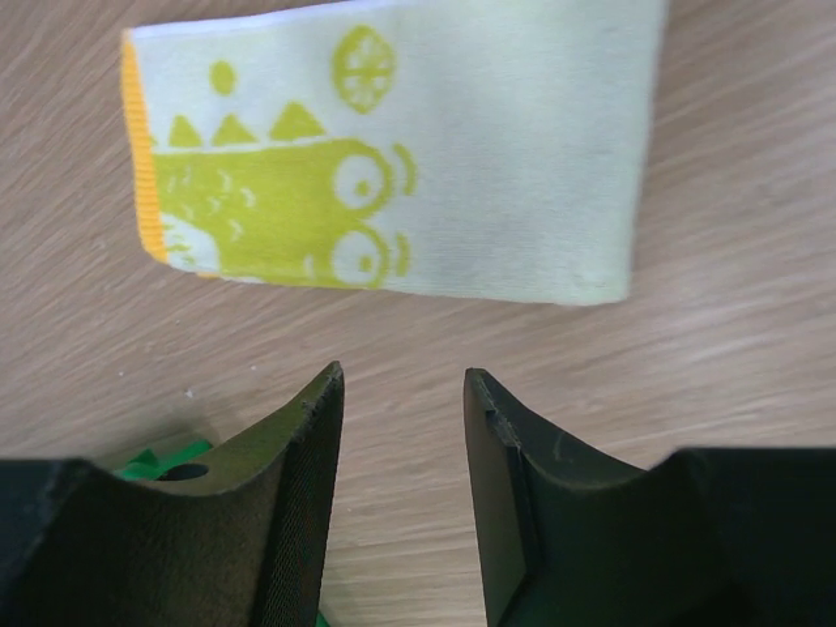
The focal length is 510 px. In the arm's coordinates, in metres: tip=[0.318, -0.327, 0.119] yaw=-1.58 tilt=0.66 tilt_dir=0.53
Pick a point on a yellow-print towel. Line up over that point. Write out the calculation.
Yellow-print towel: at (422, 146)
Where the gripper would land: (481, 300)
Error right in the picture ≈ -0.030 m
Error up in the picture ≈ 0.064 m
Picture right, in the arm's axes = (cos(yaw), sin(yaw)) = (cos(-1.58), sin(-1.58)) = (-0.009, -1.000)
Picture up, in the arm's axes = (-sin(yaw), cos(yaw)) = (1.000, -0.009)
Move = error right · picture right + error up · picture up = -0.030 · (-0.009, -1.000) + 0.064 · (1.000, -0.009) = (0.064, 0.029) m
New position = tip + move = (0.318, -0.327) + (0.064, 0.029) = (0.382, -0.298) m
Length of the move = √(0.064² + 0.029²) = 0.070 m
Lined up before moving (within 0.02 m)? 0.070 ≥ 0.02, so no
